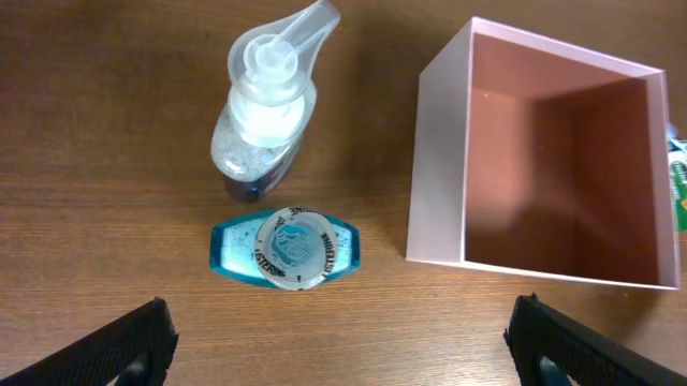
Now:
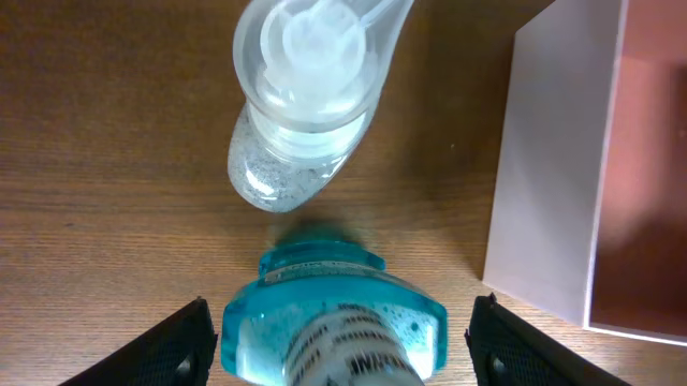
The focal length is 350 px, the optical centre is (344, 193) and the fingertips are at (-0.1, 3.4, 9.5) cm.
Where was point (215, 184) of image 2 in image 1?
[190, 185]
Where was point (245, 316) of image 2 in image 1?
[228, 227]
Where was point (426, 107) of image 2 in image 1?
[356, 127]
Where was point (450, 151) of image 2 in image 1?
[376, 159]
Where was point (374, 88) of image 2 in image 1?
[304, 84]
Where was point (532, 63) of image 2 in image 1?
[430, 93]
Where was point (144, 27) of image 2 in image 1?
[135, 62]
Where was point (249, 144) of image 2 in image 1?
[226, 133]
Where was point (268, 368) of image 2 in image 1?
[242, 258]
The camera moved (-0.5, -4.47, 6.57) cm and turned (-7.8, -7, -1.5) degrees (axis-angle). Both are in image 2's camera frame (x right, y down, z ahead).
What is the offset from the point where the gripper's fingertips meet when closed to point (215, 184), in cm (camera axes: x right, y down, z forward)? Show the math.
Match in image 1: (190, 185)
Lens distortion: small
With the camera's turn undone = (190, 185) rotated by (7.8, 7, 1.5) degrees = (238, 135)
Parallax in y = 135 - 184 = -49 px
Pixels from centre = 135 - 193 = -58 px
Depth = (focal length * move down - pixels from centre * move ahead) / parallax = (350 * (-4.47) - (-58) * 6.57) / (-49) = (-1564.5 - (-381.06)) / (-49) = -1183.44 / (-49) = 24.2 cm
Right of the camera = (x - centre x) * depth / focal length = (215 - 344) * 24.2 / 350 = -8.9 cm
Down from the camera = (y - centre y) * depth / focal length = (184 - 193) * 24.2 / 350 = -0.6 cm
Offset = (right, down, depth) - fingertips = (-8.9, -0.6, 24.2) - (-0.1, 3.4, 9.5) = (-8.8, -4.0, 14.7) cm
Between the fingers? no
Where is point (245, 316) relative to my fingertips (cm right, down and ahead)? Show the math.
Match in image 1: (228, 227)
Lens distortion: small
With the camera's turn undone = (228, 227) rotated by (7.8, 7, 1.5) degrees = (274, 176)
Parallax in y = 176 - 316 = -140 px
Pixels from centre = 176 - 193 = -17 px
Depth = (focal length * move down - pixels from centre * move ahead) / parallax = (350 * (-4.47) - (-17) * 6.57) / (-140) = (-1564.5 - (-111.69)) / (-140) = -1452.81 / (-140) = 10.4 cm
Right of the camera = (x - centre x) * depth / focal length = (245 - 344) * 10.4 / 350 = -2.9 cm
Down from the camera = (y - centre y) * depth / focal length = (316 - 193) * 10.4 / 350 = 3.7 cm
Offset = (right, down, depth) - fingertips = (-2.9, 3.7, 10.4) - (-0.1, 3.4, 9.5) = (-2.8, 0.3, 0.9) cm
Between the fingers? maybe
